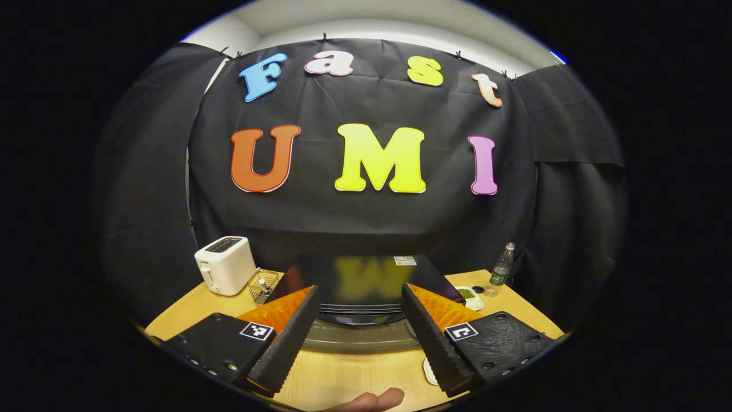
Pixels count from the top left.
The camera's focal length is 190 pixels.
the spot at (348,302) z distance from camera = 22.3cm
camera depth of the spot at (291,155) = 59.1cm
depth to the spot at (395,196) = 62.1cm
line length the spot at (470,305) to the spot at (291,155) = 78.4cm
the spot at (242,226) z distance from camera = 58.3cm
front-most of the spot at (470,305), the spot at (435,208) = the spot at (470,305)
the spot at (317,233) distance from viewpoint = 60.1cm
